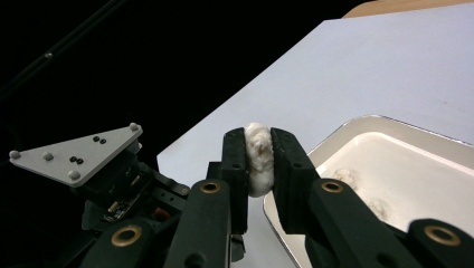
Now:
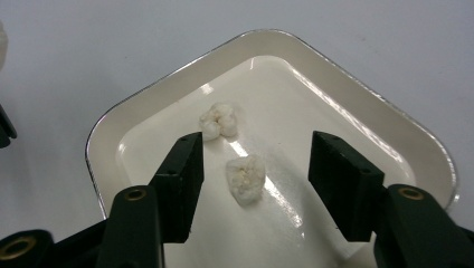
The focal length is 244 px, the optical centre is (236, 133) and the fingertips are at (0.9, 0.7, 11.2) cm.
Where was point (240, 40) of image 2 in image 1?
[344, 128]
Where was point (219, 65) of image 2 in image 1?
[333, 146]
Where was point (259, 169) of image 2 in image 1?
[378, 206]
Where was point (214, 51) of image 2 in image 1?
[327, 139]
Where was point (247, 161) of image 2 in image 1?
[368, 202]
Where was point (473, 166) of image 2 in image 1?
out of view
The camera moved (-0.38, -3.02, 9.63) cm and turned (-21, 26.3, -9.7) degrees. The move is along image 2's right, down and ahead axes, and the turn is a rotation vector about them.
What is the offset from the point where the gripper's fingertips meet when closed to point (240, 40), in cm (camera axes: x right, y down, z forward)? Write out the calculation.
Match in image 1: (344, 128)
Lens distortion: small
Corrected for the turn = (344, 128) rotated by (21, -26.3, 9.7) degrees = (235, 46)
Disparity in y = 46 - 40 = 6 px, too small to triangulate
Depth by eye ≈ 17.1 cm
Right of the camera = (x - centre x) * depth / focal length = (240 - 236) * 17.1 / 244 = 0.3 cm
Down from the camera = (y - centre y) * depth / focal length = (40 - 133) * 17.1 / 244 = -6.5 cm
From the fingertips = (right, down, depth) - fingertips = (0.3, -6.5, 17.1) - (0.9, 0.7, 11.2) = (-0.6, -7.2, 5.9) cm
Is that point where the fingertips would close? no
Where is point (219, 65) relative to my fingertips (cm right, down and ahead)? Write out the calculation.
Match in image 1: (333, 146)
Lens distortion: small
Corrected for the turn = (333, 146) rotated by (21, -26.3, 9.7) degrees = (221, 62)
Disparity in y = 62 - 65 = -3 px, too small to triangulate
Depth by eye ≈ 17.3 cm
Right of the camera = (x - centre x) * depth / focal length = (219 - 236) * 17.3 / 244 = -1.2 cm
Down from the camera = (y - centre y) * depth / focal length = (65 - 133) * 17.3 / 244 = -4.8 cm
From the fingertips = (right, down, depth) - fingertips = (-1.2, -4.8, 17.3) - (0.9, 0.7, 11.2) = (-2.1, -5.5, 6.1) cm
Is that point where the fingertips would close? no
